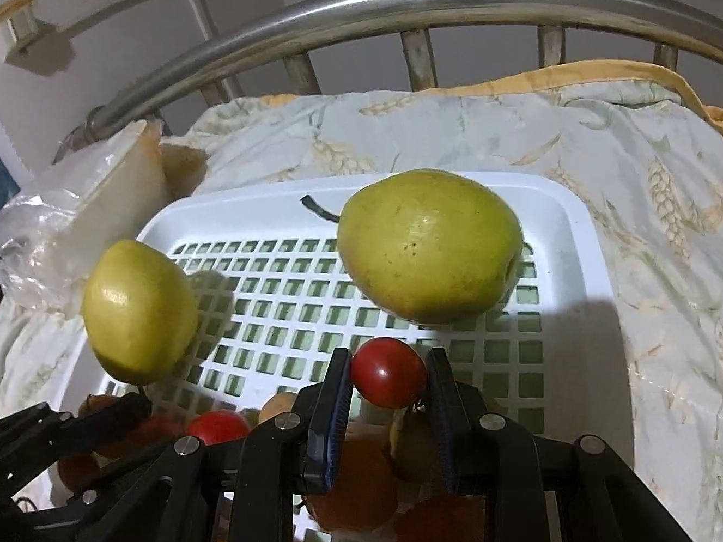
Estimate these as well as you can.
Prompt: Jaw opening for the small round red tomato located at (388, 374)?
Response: Around 26 millimetres.

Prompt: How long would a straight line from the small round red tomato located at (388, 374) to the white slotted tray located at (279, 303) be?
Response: Around 97 millimetres.

